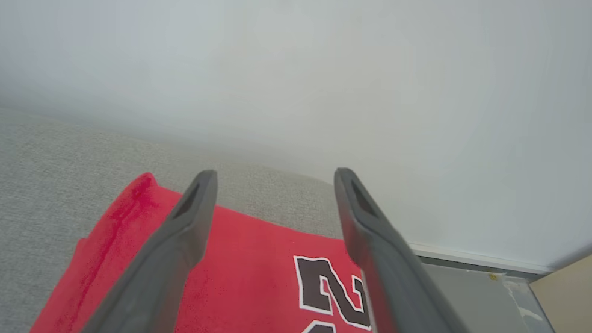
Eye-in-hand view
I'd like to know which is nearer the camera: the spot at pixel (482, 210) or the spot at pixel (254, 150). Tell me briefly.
It looks like the spot at pixel (254, 150) is nearer.
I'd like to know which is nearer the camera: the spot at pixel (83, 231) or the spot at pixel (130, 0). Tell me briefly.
It looks like the spot at pixel (83, 231) is nearer.
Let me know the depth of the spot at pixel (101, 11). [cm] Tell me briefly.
It's roughly 30.8 cm from the lens.
